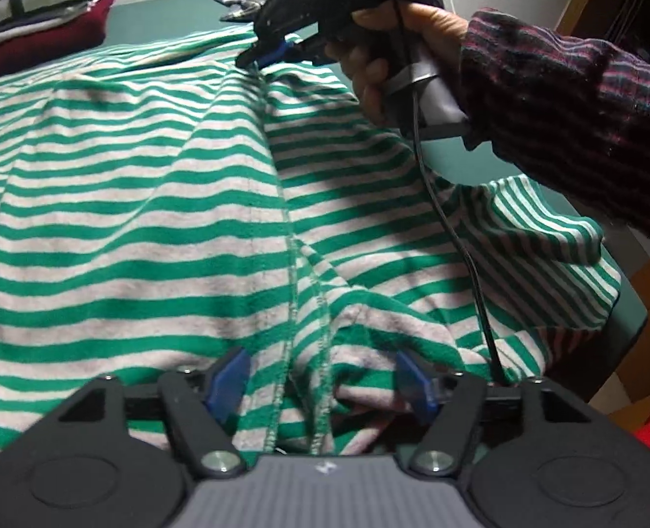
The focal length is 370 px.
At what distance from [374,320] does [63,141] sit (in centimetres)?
25.1

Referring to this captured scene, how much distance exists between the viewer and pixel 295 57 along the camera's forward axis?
29.9cm

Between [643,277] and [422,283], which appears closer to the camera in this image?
[422,283]

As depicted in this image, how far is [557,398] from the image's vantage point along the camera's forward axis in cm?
7.7

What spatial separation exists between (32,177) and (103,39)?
0.294m

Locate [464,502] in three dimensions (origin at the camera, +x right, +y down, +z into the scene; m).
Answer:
(0.022, 0.038, 0.046)

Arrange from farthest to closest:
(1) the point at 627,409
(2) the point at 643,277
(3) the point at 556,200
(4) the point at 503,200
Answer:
(2) the point at 643,277 > (1) the point at 627,409 > (3) the point at 556,200 > (4) the point at 503,200

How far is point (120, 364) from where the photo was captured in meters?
0.133

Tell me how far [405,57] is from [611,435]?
8.60 inches

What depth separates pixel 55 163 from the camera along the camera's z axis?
200 millimetres

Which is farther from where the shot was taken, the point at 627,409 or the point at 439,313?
the point at 627,409

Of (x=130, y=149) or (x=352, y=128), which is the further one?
(x=352, y=128)

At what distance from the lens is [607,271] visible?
0.269 metres

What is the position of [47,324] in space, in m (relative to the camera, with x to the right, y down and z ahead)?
(-0.135, 0.029, 0.138)

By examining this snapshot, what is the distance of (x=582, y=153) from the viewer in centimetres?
16.1

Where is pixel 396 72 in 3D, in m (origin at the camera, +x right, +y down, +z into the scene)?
(0.044, -0.120, 0.203)

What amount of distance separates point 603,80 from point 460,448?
20.3 cm

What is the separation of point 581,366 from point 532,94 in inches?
7.49

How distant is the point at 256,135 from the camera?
0.228m

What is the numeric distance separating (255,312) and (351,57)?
180 mm

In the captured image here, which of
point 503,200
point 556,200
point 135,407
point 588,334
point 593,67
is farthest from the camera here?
point 556,200

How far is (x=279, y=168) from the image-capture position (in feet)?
0.814

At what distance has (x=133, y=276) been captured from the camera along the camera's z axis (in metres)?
0.154
